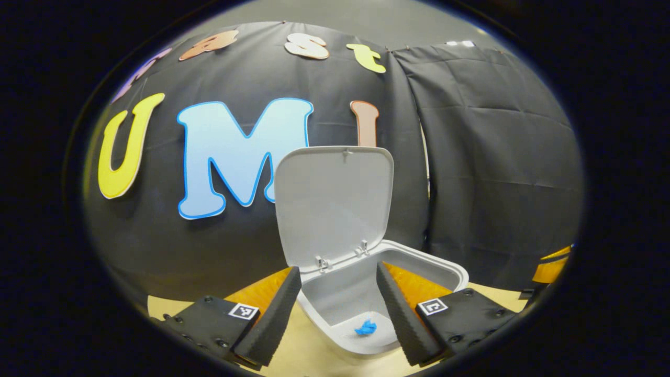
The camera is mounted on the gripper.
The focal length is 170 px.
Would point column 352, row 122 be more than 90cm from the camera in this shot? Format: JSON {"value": false}
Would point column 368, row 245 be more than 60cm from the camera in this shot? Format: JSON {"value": false}
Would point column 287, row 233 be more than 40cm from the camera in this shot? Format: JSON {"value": false}
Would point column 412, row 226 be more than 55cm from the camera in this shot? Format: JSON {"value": true}
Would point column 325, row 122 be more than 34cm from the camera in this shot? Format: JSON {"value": true}
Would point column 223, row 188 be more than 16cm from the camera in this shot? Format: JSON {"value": true}
